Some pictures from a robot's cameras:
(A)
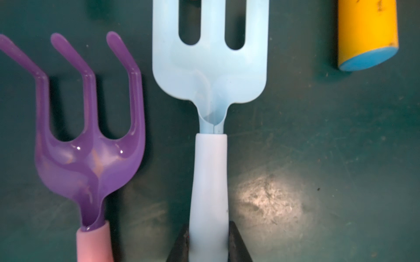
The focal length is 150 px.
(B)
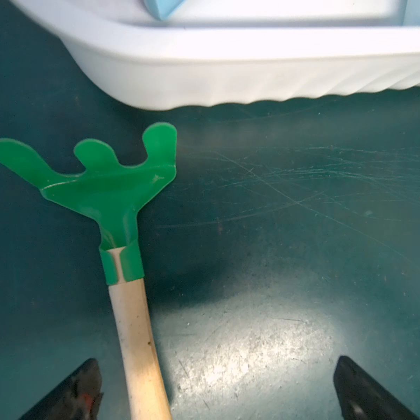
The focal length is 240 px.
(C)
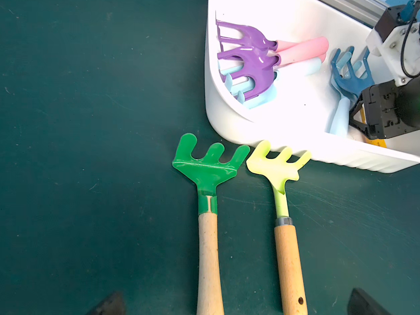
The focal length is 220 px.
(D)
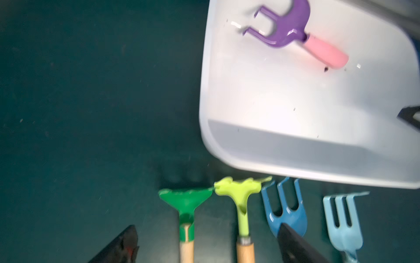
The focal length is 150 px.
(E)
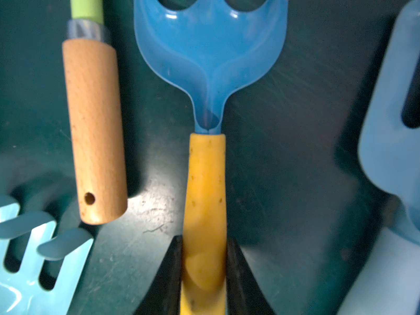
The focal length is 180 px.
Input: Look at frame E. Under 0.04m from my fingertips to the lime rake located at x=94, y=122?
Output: no
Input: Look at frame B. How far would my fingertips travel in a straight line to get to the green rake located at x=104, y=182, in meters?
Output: 0.098m
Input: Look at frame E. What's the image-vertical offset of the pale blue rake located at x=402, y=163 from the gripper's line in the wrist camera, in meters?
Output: up 0.044m
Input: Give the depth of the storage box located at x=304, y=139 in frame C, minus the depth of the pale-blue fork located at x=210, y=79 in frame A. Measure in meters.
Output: 0.147m
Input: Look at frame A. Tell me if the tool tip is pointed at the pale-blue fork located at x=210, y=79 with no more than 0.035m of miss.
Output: no
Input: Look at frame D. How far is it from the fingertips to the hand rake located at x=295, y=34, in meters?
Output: 0.288m
